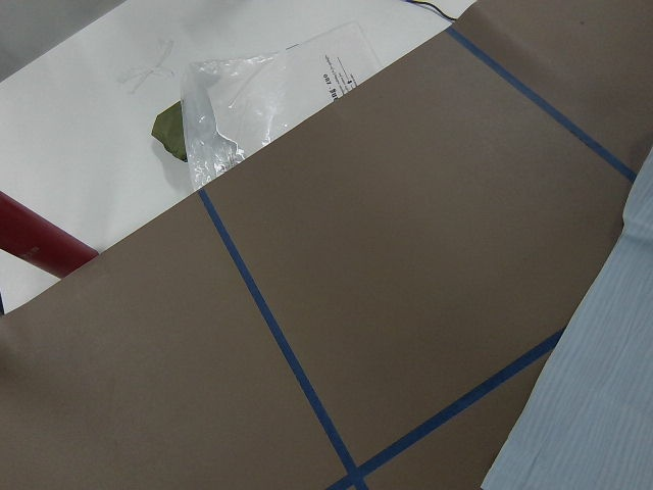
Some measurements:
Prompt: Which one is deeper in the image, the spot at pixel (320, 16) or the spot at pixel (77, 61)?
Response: the spot at pixel (77, 61)

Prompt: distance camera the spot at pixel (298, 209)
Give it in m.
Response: 0.58 m

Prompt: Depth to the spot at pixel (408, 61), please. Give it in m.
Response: 0.64 m

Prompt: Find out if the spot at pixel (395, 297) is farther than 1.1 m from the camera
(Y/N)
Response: N

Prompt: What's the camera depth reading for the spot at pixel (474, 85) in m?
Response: 0.59 m

